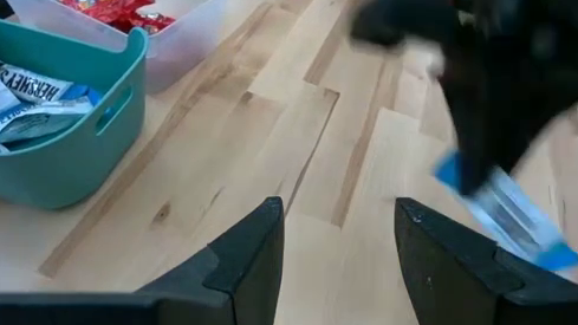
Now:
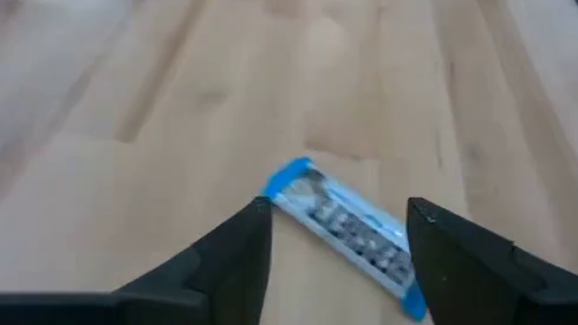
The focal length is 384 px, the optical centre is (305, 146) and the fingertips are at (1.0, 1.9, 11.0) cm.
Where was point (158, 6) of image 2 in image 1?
[344, 113]
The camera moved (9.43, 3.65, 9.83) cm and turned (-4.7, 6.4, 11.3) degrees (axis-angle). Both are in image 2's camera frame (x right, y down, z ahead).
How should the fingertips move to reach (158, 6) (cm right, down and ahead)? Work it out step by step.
Same point in image 1: (344, 113)
Lens distortion: small
Without the rotation = (344, 113) rotated by (4.7, -6.4, -11.3) degrees = (291, 78)
Shift in x = 291 - 158 = 133 px
Pixels from centre = 291 - 305 = -14 px
Depth = (focal length * move right - pixels from centre * move ahead) / shift = (384 * 9.43 - (-14) * 9.83) / 133 = (3621.12 - (-137.62)) / 133 = 3758.74 / 133 = 28.3 cm
Right of the camera = (x - centre x) * depth / focal length = (158 - 305) * 28.3 / 384 = -10.8 cm
Down from the camera = (y - centre y) * depth / focal length = (6 - 146) * 28.3 / 384 = -10.3 cm
From the fingertips = (right, down, depth) - fingertips = (-10.8, -10.3, 28.3) - (1.0, 1.9, 11.0) = (-11.8, -12.2, 17.3) cm
Between the fingers? no
